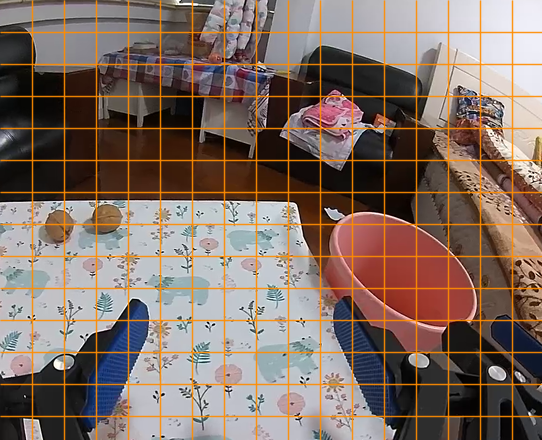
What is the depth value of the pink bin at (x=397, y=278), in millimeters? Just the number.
463
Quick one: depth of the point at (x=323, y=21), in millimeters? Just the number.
1801
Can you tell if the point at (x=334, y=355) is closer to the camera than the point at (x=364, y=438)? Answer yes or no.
No.
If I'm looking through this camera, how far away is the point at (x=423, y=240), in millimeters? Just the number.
428
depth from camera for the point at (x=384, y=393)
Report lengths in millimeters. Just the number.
68
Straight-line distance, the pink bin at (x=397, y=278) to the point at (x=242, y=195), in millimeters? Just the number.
1058
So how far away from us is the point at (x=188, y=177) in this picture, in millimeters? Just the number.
1471
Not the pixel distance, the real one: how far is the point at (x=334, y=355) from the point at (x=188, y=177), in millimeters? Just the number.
1350
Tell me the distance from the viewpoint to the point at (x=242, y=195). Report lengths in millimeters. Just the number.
1438
